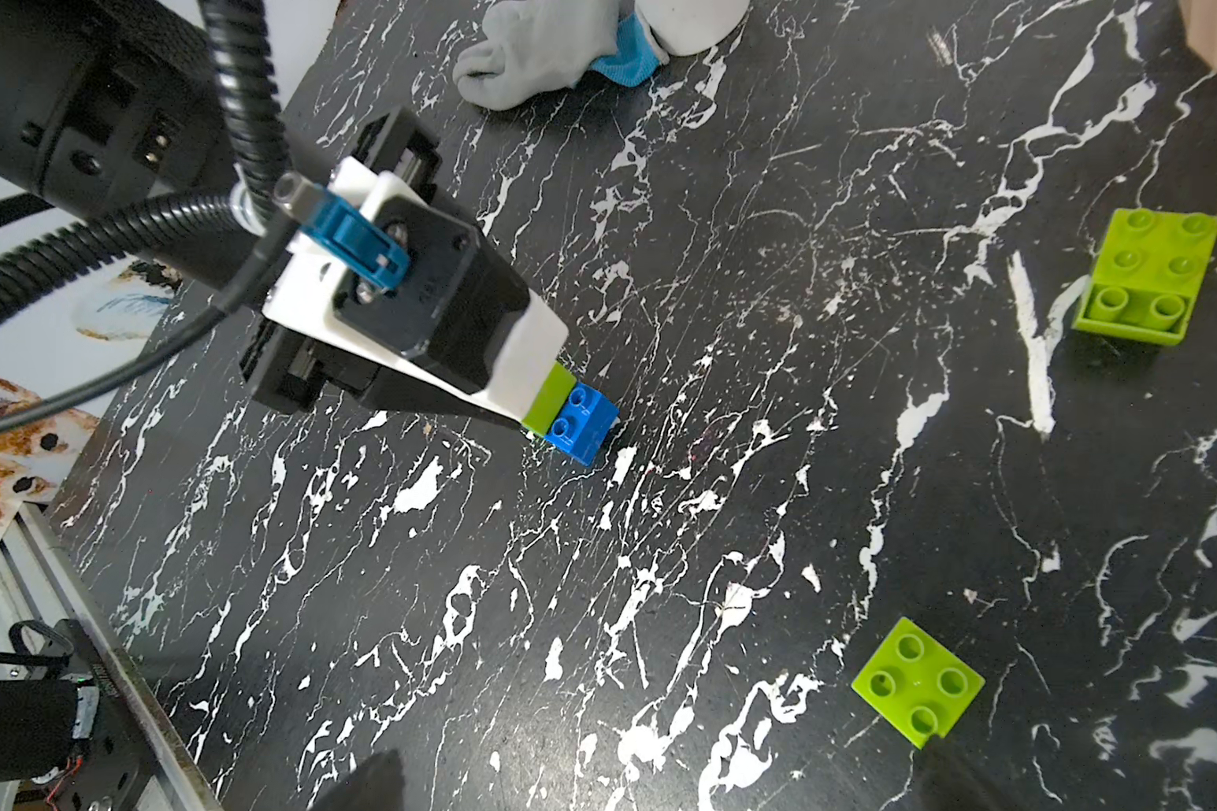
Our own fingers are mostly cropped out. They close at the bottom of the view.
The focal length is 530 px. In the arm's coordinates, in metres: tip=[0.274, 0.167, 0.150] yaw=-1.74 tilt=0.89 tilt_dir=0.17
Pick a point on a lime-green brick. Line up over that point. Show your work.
Lime-green brick: at (914, 680)
Spot straight below the gripper: (797, 731)
Offset right in the picture ≈ 0.047 m
Offset up in the picture ≈ 0.018 m
Picture right, in the arm's axes = (cos(yaw), sin(yaw)) = (cos(-1.74), sin(-1.74)) = (-0.168, -0.986)
Picture up, in the arm's axes = (-sin(yaw), cos(yaw)) = (0.986, -0.168)
Move = offset right × picture right + offset up × picture up = 0.047 × (-0.168, -0.986) + 0.018 × (0.986, -0.168) = (0.010, -0.049) m
New position = tip + move = (0.274, 0.167) + (0.010, -0.049) = (0.284, 0.118) m
Distance to move = √(0.010² + (-0.049)²) = 0.050 m
Lined up already (within 0.02 m)? 0.050 ≥ 0.02, so no
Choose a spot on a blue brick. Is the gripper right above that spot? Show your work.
Blue brick: at (578, 431)
Spot straight below the gripper: (797, 731)
Offset right in the picture ≈ -0.087 m
Offset up in the picture ≈ 0.124 m
Picture right, in the arm's axes = (cos(yaw), sin(yaw)) = (cos(-1.74), sin(-1.74)) = (-0.168, -0.986)
Picture up, in the arm's axes = (-sin(yaw), cos(yaw)) = (0.986, -0.168)
Move = offset right × picture right + offset up × picture up = -0.087 × (-0.168, -0.986) + 0.124 × (0.986, -0.168) = (0.137, 0.065) m
New position = tip + move = (0.274, 0.167) + (0.137, 0.065) = (0.411, 0.232) m
Distance to move = √(0.137² + 0.065²) = 0.152 m
Lined up (within 0.02 m)? 0.152 ≥ 0.02, so no
